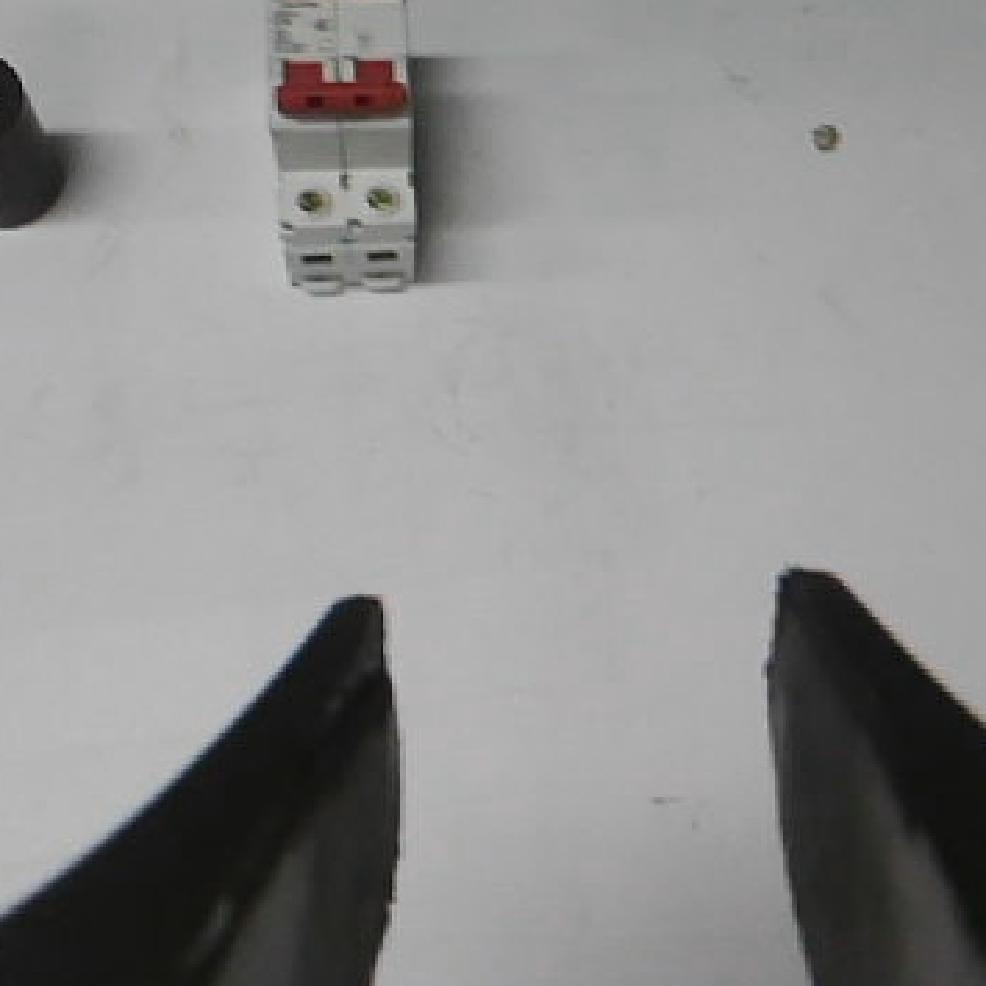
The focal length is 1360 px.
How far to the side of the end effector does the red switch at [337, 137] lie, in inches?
Close to 2.5 inches left.
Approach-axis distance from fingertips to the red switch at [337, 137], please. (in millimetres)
240 millimetres or so.
